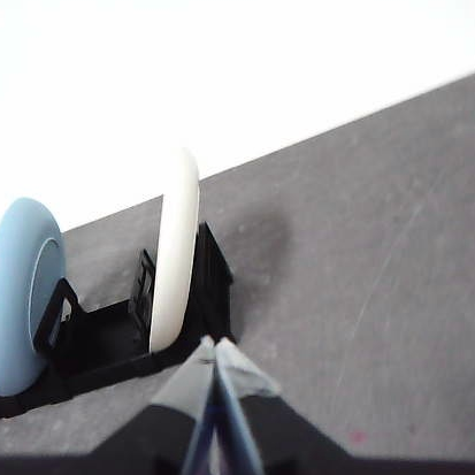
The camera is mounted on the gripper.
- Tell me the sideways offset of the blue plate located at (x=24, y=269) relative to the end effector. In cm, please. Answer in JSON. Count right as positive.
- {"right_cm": -16.6}
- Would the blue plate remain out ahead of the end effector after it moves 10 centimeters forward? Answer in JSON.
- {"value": true}
